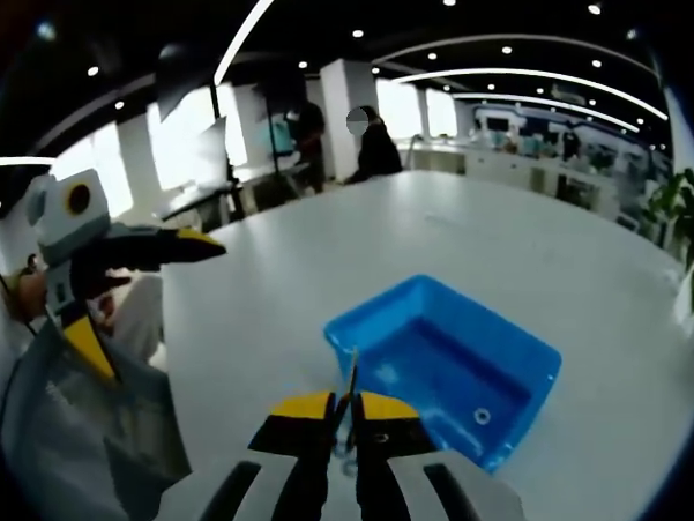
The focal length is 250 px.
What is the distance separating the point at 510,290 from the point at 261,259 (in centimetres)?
42.9

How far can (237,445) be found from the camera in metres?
0.15

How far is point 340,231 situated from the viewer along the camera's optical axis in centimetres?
52.2

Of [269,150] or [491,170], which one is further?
[491,170]

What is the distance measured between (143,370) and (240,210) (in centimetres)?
82.2

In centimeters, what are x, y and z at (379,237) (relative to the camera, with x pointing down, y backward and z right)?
(-4.5, -47.5, 6.3)

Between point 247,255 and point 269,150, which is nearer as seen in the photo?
point 247,255

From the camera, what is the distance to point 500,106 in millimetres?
4071

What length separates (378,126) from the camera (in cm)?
165.9

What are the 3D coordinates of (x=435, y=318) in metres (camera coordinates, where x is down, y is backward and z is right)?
(0.060, -0.239, 0.093)

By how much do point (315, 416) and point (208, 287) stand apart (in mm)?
385

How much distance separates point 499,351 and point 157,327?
1.05 m

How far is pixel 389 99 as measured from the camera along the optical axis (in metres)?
4.29

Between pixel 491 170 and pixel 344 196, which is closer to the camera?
pixel 344 196

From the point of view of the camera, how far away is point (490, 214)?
0.55 m

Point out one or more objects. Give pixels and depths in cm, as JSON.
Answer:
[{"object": "blue container", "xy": [368, 344], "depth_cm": 22.8}, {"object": "white table", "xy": [514, 237], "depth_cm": 42.1}, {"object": "person", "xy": [375, 149], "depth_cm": 172.2}]

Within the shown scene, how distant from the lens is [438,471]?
44 mm

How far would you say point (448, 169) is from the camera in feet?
9.44
